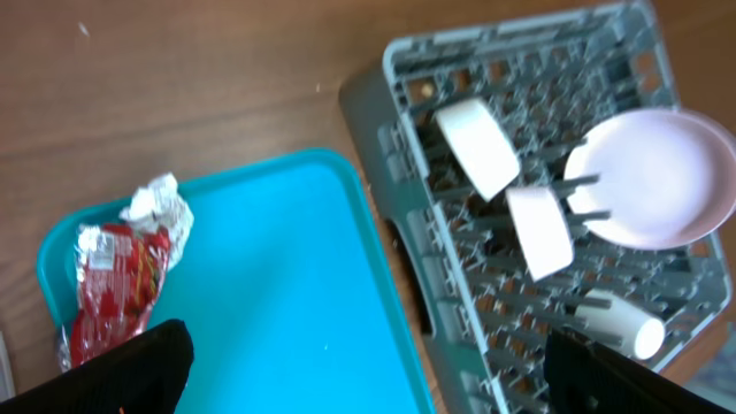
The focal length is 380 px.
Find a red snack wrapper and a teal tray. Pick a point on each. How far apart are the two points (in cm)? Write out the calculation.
Red snack wrapper: at (121, 258), depth ≈ 31.4 cm
Teal tray: at (280, 292), depth ≈ 39.7 cm
Offset across the image ≈ 12.4 cm
Depth offset = 39.7 - 31.4 = 8.3 cm
Straight-line distance = √(offset across the image² + depth offset²) = √(12.4² + 8.3²) = 14.9 cm
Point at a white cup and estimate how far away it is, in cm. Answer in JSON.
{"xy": [625, 321], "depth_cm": 49.4}
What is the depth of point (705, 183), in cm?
45.8
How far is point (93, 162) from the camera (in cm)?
34.0
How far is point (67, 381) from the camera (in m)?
0.06
